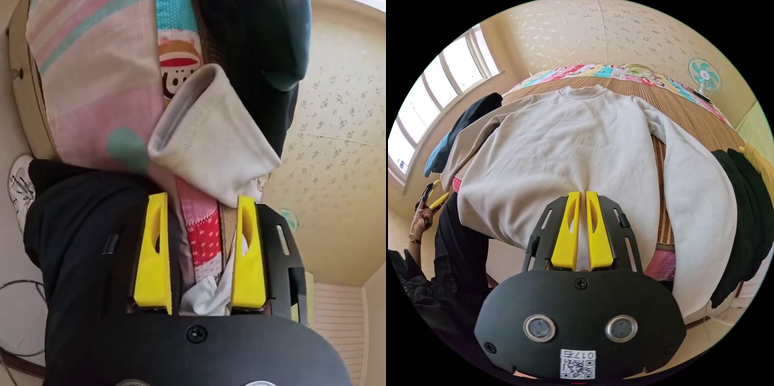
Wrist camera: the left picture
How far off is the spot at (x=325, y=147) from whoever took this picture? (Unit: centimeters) 140.5
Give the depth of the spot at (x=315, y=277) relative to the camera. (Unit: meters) 2.417
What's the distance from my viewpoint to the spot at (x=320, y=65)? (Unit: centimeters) 99.8
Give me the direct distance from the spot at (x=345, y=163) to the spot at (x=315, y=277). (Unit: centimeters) 223.2
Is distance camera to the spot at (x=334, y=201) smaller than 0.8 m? no
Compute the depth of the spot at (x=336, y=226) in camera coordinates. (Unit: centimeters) 178.2
